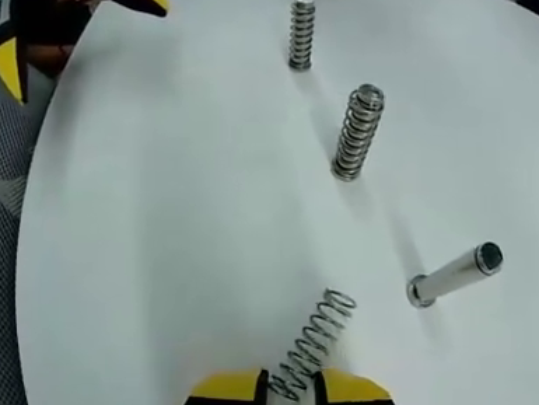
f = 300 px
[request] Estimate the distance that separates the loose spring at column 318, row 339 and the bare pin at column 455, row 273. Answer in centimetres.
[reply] Somewhere around 6.6 centimetres.
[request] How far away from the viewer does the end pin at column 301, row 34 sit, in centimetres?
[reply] 16.3 centimetres from the camera.
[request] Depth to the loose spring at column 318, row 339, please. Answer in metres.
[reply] The camera is 0.129 metres from the loose spring at column 318, row 339.
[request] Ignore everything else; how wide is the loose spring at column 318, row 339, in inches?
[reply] Just about 0.6 inches.
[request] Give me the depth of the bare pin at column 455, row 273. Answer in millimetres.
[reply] Roughly 99 millimetres.
